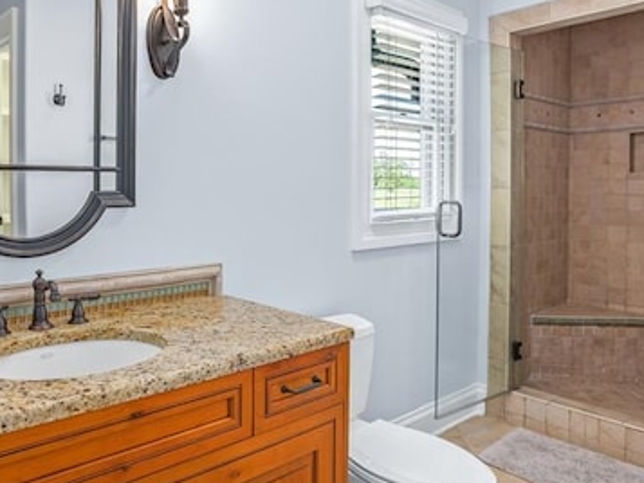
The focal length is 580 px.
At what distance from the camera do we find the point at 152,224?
1.81 m

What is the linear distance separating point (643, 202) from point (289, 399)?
344cm

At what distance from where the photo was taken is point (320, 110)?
2.36 m

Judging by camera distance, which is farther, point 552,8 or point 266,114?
point 552,8

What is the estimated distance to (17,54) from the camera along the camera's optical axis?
145 centimetres

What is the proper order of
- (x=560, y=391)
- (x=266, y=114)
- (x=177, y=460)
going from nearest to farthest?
(x=177, y=460) → (x=266, y=114) → (x=560, y=391)

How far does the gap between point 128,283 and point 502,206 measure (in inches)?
86.7

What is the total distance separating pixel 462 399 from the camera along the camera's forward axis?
3280 millimetres

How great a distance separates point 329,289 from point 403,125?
0.89 metres

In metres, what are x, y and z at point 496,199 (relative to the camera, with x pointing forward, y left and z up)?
(3.28, -0.91, 0.24)

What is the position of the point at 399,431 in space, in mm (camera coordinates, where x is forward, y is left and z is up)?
(2195, -259, -671)

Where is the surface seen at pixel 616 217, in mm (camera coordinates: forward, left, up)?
(4205, -1900, 178)

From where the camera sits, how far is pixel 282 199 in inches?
88.4

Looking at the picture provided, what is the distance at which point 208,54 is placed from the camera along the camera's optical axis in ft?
6.27

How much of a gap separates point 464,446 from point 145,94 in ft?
7.56

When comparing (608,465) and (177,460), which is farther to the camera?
(608,465)

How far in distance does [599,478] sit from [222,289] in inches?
75.8

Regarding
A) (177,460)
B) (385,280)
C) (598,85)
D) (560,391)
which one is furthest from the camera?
(598,85)

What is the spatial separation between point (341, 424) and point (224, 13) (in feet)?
4.53

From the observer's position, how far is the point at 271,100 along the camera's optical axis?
2.16 metres

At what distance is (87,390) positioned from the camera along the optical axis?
3.44ft

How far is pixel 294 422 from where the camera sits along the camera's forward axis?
148 cm

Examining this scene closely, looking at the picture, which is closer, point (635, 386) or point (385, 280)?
point (385, 280)
